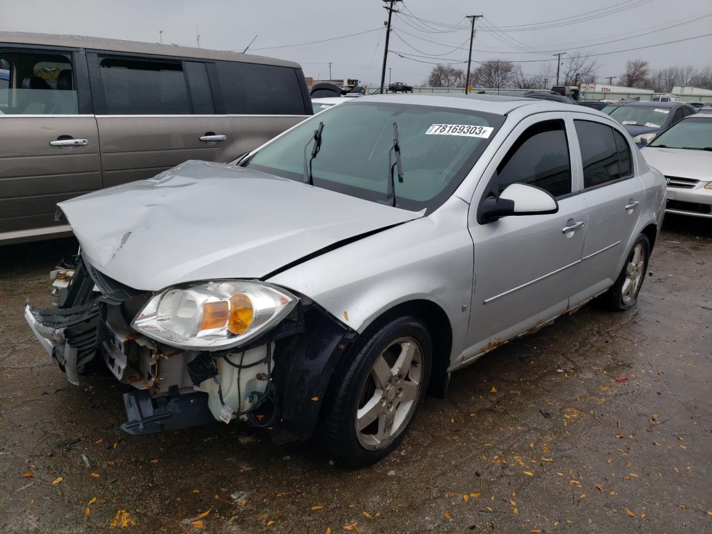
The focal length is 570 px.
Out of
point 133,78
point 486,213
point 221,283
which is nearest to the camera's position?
point 221,283

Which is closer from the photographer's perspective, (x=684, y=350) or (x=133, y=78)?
(x=684, y=350)

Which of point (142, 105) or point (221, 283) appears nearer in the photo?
point (221, 283)

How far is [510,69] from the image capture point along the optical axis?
77.8 metres

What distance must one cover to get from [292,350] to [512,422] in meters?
1.53

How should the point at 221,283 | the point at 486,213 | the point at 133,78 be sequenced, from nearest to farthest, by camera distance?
the point at 221,283
the point at 486,213
the point at 133,78

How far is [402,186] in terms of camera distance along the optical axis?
9.61ft

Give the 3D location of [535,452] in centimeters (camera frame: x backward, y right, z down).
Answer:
(-288, 92, 95)

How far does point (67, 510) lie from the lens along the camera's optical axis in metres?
2.27

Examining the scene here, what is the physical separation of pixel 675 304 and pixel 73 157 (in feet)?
18.0

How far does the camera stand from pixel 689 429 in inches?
126

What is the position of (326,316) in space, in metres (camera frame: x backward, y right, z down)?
(-2.25, -0.12, 0.20)

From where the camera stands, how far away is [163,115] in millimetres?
5250

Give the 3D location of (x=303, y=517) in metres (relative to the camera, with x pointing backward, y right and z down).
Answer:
(-2.33, -0.21, 1.03)

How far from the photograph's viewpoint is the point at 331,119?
3748mm

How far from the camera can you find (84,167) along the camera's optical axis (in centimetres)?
479

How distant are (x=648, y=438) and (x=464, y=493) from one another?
1229 mm

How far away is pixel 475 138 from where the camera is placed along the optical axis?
3080mm

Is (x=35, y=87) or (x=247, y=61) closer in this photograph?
(x=35, y=87)

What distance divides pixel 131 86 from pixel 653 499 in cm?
499

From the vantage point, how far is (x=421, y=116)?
3373 mm

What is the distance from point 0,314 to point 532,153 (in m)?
3.78

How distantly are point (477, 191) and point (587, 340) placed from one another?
6.96 feet
